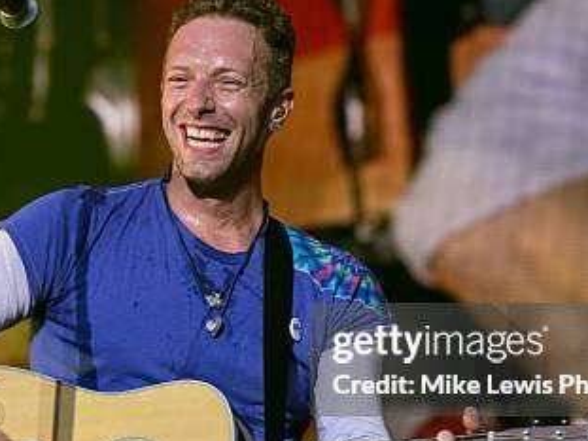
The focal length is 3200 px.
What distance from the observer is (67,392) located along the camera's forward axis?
686cm

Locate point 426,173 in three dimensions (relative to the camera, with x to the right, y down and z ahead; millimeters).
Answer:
(389, -139, 9413)

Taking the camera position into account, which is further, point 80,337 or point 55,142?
point 55,142

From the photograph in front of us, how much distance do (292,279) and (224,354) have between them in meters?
0.30

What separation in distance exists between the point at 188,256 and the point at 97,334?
11.6 inches

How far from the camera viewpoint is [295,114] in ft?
31.5

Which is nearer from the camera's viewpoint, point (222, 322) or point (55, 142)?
point (222, 322)

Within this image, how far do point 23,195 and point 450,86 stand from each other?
138 centimetres

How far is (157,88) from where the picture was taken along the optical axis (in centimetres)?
974

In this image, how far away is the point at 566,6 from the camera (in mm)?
9332

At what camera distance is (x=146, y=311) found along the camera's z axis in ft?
22.8

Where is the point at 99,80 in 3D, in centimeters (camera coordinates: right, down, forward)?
(-60, -43, 985)

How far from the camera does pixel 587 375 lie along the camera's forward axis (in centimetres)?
879

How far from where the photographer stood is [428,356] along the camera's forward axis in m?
8.82

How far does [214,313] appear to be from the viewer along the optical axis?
6954 mm

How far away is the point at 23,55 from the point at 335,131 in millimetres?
1091

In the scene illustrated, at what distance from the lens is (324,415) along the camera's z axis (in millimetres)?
7066

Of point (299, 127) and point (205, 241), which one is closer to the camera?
point (205, 241)

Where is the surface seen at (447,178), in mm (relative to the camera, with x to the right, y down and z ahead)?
(448, -122, 9376)

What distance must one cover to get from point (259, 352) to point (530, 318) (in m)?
2.26

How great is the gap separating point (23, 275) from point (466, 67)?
2801mm
